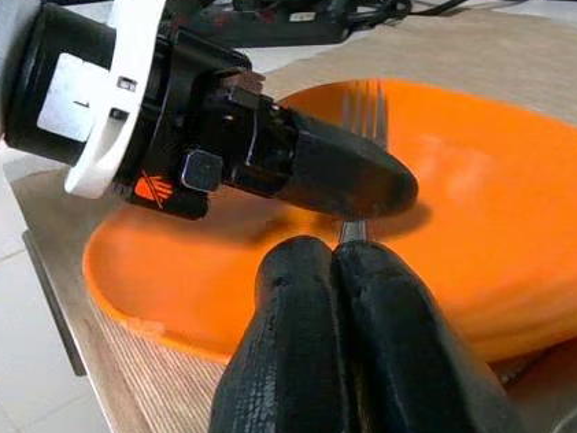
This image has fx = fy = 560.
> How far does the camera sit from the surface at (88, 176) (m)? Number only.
0.170
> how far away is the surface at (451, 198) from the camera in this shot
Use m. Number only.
0.246
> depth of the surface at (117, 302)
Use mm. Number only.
203
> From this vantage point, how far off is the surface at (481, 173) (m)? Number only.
0.254
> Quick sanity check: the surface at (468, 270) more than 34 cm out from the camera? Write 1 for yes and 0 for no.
0
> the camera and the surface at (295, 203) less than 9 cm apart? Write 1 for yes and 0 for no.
0
